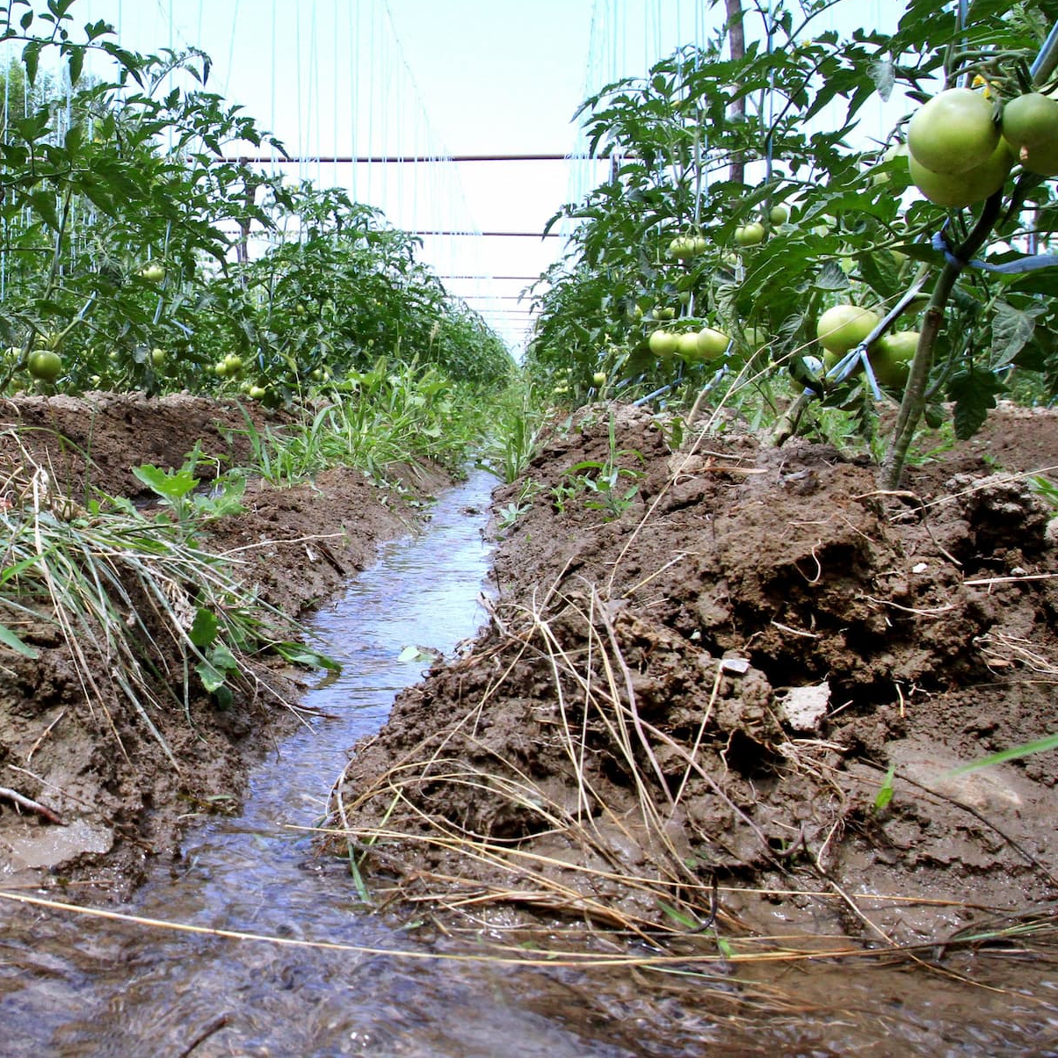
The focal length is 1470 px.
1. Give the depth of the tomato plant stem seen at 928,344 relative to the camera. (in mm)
Roughly 1153 mm.
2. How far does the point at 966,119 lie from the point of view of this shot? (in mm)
Roughly 951 mm.
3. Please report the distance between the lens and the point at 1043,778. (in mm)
Roughly 978 mm.
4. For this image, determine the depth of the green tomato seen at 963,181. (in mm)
Roughly 984 mm.
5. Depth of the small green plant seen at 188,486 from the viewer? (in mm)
Roughly 1253 mm.
